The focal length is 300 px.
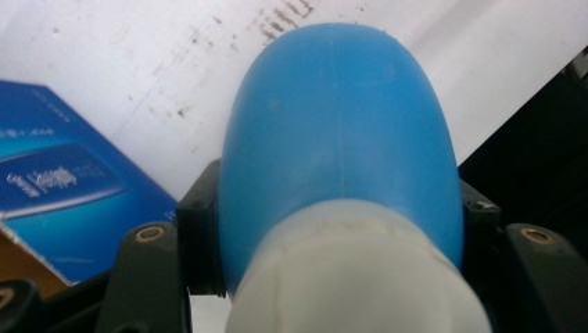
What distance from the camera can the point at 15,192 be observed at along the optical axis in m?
0.205

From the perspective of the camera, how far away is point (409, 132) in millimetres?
75

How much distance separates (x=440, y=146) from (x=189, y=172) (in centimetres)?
30.3

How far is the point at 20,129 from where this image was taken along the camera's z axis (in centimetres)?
25.0

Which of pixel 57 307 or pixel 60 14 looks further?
pixel 60 14

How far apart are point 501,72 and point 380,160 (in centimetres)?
31.9

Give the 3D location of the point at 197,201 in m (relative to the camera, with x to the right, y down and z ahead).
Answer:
(-0.025, 0.009, 0.079)

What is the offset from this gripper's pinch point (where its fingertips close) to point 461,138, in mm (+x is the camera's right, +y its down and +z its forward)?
(169, -38, 207)

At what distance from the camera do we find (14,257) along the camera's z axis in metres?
0.258

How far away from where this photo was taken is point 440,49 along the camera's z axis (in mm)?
305

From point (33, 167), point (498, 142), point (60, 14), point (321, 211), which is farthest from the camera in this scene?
point (498, 142)

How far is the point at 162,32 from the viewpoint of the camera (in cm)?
31.2

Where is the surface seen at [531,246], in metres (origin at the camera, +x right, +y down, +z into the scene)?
(0.054, 0.018, 0.067)

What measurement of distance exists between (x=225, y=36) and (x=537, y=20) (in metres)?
0.313

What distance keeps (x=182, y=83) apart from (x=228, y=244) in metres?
0.286

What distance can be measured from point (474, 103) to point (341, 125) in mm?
304

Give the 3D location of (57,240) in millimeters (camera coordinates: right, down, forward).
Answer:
(-160, 50, 202)

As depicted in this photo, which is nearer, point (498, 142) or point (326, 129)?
point (326, 129)

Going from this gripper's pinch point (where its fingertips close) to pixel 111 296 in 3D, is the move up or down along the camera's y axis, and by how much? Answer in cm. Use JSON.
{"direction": "down", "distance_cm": 1.6}

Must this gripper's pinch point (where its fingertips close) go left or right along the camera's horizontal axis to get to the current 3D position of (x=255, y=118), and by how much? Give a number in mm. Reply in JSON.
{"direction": "left", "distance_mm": 20}

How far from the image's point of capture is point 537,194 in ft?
1.398

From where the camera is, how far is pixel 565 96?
0.408 metres

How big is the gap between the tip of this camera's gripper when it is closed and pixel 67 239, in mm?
197

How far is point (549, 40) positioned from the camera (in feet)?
0.982

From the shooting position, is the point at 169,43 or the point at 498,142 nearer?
the point at 169,43

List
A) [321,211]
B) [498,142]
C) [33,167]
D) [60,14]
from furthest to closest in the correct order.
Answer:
[498,142]
[60,14]
[33,167]
[321,211]

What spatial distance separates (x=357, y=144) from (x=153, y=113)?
0.312 metres
